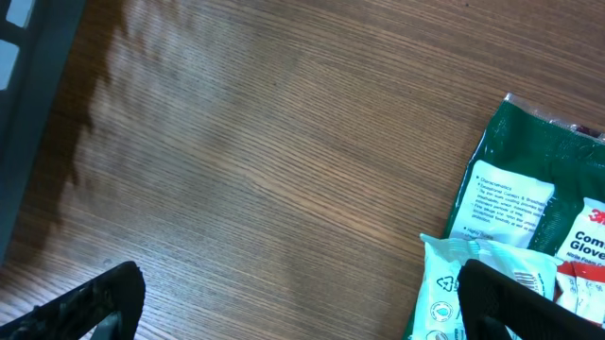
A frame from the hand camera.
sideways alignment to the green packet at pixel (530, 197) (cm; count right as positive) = 15.0
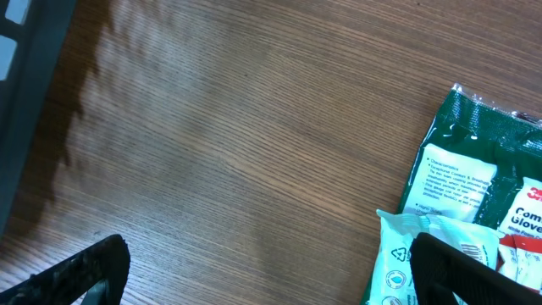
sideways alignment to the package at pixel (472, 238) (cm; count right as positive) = 13.7
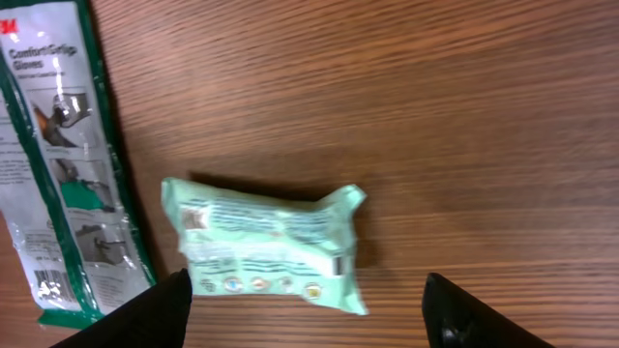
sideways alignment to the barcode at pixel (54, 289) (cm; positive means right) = -22.0
